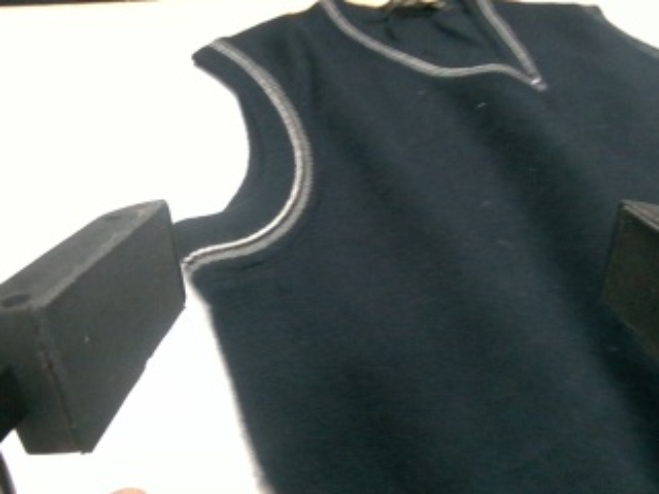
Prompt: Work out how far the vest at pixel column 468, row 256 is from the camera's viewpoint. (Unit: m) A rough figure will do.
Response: 0.18m

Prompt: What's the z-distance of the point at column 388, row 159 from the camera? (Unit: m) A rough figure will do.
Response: 0.22m

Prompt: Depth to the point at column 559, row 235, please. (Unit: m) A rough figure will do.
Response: 0.19m

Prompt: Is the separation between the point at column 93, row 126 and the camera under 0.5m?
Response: Yep

